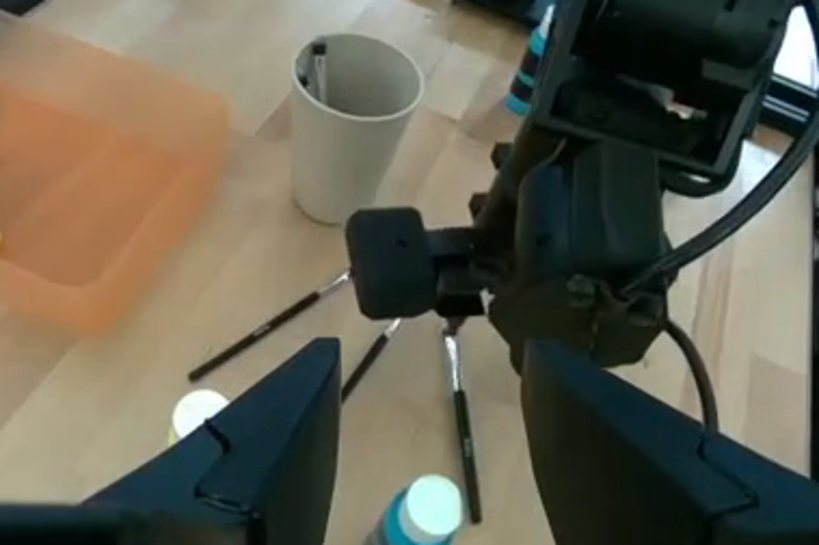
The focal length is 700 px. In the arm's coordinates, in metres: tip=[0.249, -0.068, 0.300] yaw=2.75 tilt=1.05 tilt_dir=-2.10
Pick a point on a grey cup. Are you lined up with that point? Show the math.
Grey cup: at (353, 122)
Where the gripper would land, going straight down: below the image
Error right in the image ≈ 0.023 m
Error up in the image ≈ 0.274 m
Image right, in the arm's axes = (cos(yaw), sin(yaw)) = (cos(2.75), sin(2.75)) = (-0.924, 0.382)
Image up, in the arm's axes = (-sin(yaw), cos(yaw)) = (-0.382, -0.924)
Move = error right × image right + error up × image up = 0.023 × (-0.924, 0.382) + 0.274 × (-0.382, -0.924) = (-0.126, -0.244) m
New position = tip + move = (0.249, -0.068) + (-0.126, -0.244) = (0.123, -0.312) m
Length of the move = √((-0.126)² + (-0.244)²) = 0.275 m
Lined up (within 0.02 m)? 0.275 ≥ 0.02, so no
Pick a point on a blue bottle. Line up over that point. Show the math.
Blue bottle: at (415, 526)
Where the gripper would land, going straight down: below the image
Error right in the image ≈ 0.061 m
Error up in the image ≈ 0.046 m
Image right, in the arm's axes = (cos(yaw), sin(yaw)) = (cos(2.75), sin(2.75)) = (-0.924, 0.382)
Image up, in the arm's axes = (-sin(yaw), cos(yaw)) = (-0.382, -0.924)
Move = error right × image right + error up × image up = 0.061 × (-0.924, 0.382) + 0.046 × (-0.382, -0.924) = (-0.074, -0.019) m
New position = tip + move = (0.249, -0.068) + (-0.074, -0.019) = (0.175, -0.087) m
Length of the move = √((-0.074)² + (-0.019)²) = 0.076 m
Lined up before moving (within 0.02 m)? 0.076 ≥ 0.02, so no
